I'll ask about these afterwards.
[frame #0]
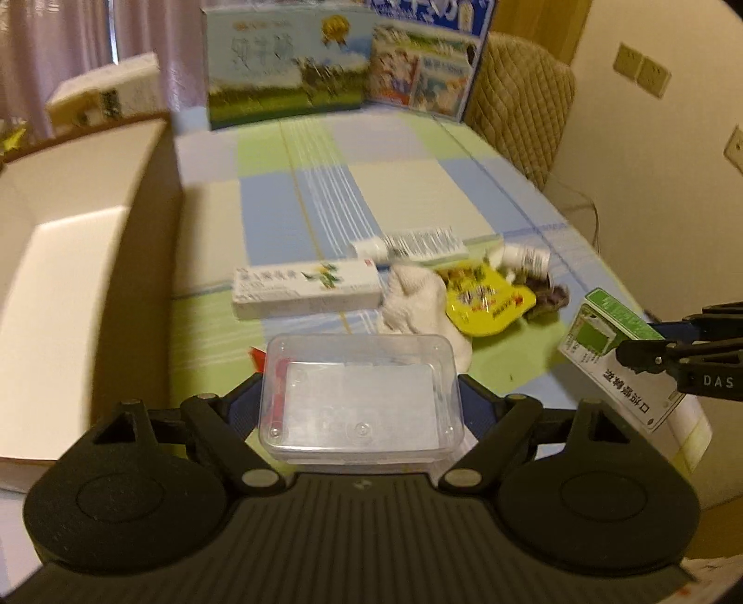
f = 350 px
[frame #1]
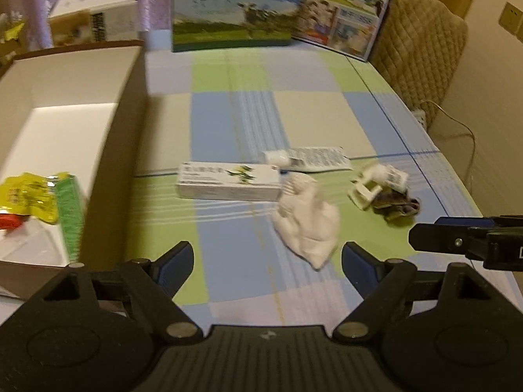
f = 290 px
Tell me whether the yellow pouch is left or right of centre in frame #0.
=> right
